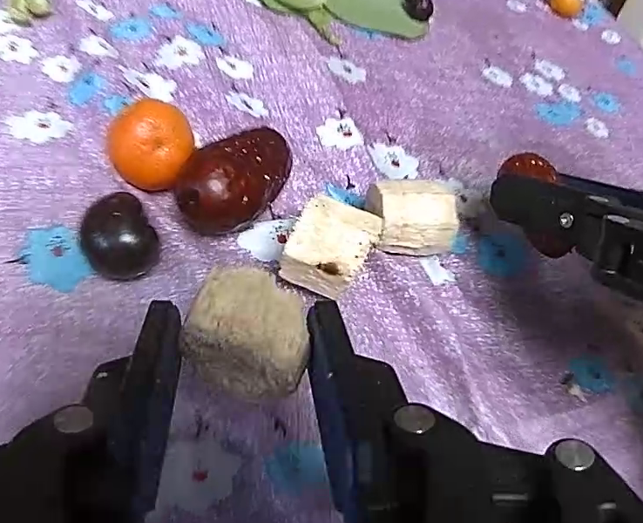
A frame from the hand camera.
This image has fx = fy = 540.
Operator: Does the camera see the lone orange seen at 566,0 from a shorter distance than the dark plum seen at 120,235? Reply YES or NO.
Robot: NO
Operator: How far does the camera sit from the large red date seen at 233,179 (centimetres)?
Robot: 17.5 cm
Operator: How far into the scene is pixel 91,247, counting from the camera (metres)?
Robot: 0.159 m
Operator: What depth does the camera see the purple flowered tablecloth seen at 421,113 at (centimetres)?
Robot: 27.1 cm
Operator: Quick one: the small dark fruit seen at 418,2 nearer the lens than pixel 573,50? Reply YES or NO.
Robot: YES
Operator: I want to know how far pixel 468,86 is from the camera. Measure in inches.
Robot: 11.9 in
